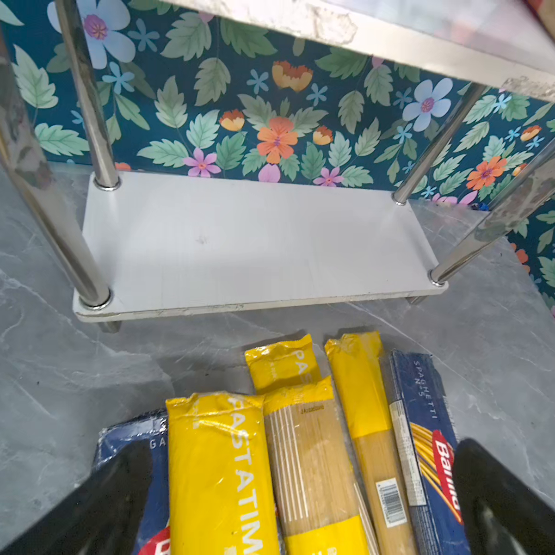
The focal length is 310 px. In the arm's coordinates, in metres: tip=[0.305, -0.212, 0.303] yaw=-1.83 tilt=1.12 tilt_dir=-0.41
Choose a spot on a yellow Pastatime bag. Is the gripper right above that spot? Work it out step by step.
Yellow Pastatime bag: at (223, 521)
Going straight down, the gripper lands at: (227, 502)
Offset right in the image ≈ -0.001 m
Offset up in the image ≈ -0.012 m
Image right, in the arm's axes = (cos(yaw), sin(yaw)) = (cos(-1.83), sin(-1.83)) = (-0.256, -0.967)
Image up, in the arm's axes = (-sin(yaw), cos(yaw)) = (0.967, -0.256)
Move = offset right · image right + offset up · image up = -0.001 · (-0.256, -0.967) + (-0.012) · (0.967, -0.256) = (-0.011, 0.004) m
New position = tip + move = (0.305, -0.212) + (-0.011, 0.004) = (0.294, -0.208) m
Distance to move = √((-0.011)² + 0.004²) = 0.012 m
Lined up (within 0.02 m)? 0.012 < 0.02, so yes
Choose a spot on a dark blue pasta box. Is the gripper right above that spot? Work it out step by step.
Dark blue pasta box: at (414, 386)
Going straight down, the gripper lands at: (227, 502)
Offset right in the image ≈ 0.213 m
Offset up in the image ≈ 0.112 m
Image right, in the arm's axes = (cos(yaw), sin(yaw)) = (cos(-1.83), sin(-1.83)) = (-0.256, -0.967)
Image up, in the arm's axes = (-sin(yaw), cos(yaw)) = (0.967, -0.256)
Move = offset right · image right + offset up · image up = 0.213 · (-0.256, -0.967) + 0.112 · (0.967, -0.256) = (0.054, -0.235) m
New position = tip + move = (0.305, -0.212) + (0.054, -0.235) = (0.359, -0.447) m
Distance to move = √(0.054² + (-0.235)²) = 0.241 m
Lined up (within 0.02 m)? 0.241 ≥ 0.02, so no
